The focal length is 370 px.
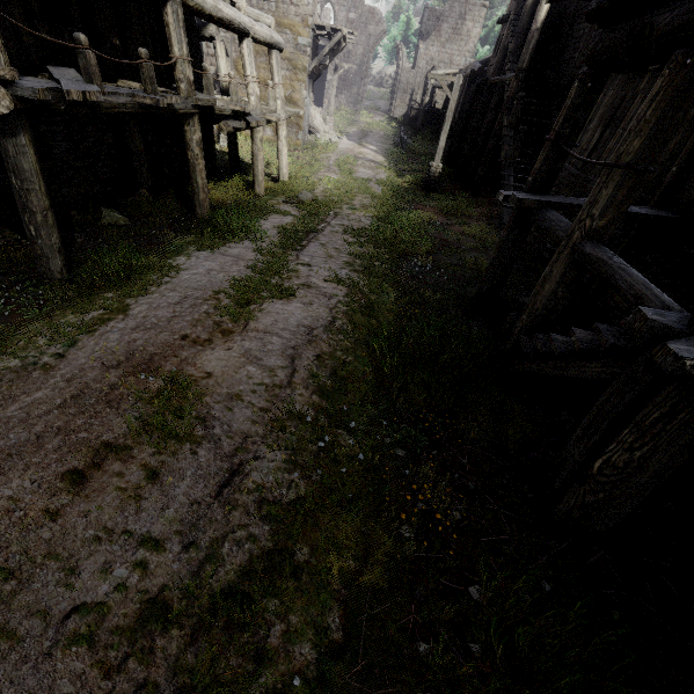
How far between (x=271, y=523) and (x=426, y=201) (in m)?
16.1

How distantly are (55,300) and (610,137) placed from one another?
1140 centimetres

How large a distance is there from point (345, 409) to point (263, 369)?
1.20m

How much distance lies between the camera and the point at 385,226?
1095 cm

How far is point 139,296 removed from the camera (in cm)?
571

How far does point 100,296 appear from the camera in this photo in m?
5.73

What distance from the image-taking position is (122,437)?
11.7 feet

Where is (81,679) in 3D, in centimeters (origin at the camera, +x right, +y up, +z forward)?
(-153, -191, 213)

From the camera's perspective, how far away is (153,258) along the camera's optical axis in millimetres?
6966

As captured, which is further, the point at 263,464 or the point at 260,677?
the point at 263,464

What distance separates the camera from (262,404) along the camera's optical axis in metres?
4.24

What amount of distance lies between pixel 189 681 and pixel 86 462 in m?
2.01

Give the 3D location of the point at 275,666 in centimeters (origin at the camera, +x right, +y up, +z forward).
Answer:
(-43, -191, 223)

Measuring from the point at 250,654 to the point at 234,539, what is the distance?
75 cm

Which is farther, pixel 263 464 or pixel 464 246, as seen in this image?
pixel 464 246

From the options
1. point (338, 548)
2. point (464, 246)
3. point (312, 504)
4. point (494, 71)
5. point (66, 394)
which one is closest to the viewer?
point (338, 548)

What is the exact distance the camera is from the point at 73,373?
4.17m

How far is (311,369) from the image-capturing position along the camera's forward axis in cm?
474

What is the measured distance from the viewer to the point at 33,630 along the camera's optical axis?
227 cm

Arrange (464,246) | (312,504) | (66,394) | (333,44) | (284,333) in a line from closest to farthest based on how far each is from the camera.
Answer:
(312,504) → (66,394) → (284,333) → (464,246) → (333,44)

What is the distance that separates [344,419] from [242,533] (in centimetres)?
172

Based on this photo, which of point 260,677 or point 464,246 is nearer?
point 260,677

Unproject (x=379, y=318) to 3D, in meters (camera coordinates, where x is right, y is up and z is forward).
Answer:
(0.57, 0.52, 6.61)
